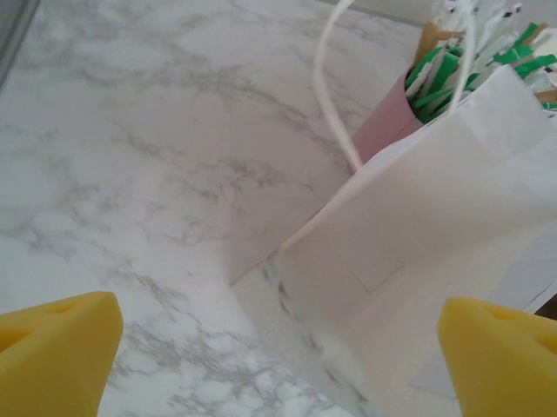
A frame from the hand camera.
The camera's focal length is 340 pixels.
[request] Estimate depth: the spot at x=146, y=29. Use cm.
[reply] 49.4 cm
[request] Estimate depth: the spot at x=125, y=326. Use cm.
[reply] 37.2 cm
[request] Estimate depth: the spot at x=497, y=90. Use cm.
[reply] 23.6 cm
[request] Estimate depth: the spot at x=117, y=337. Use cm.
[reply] 9.5 cm
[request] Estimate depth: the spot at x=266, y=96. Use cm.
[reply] 49.9 cm
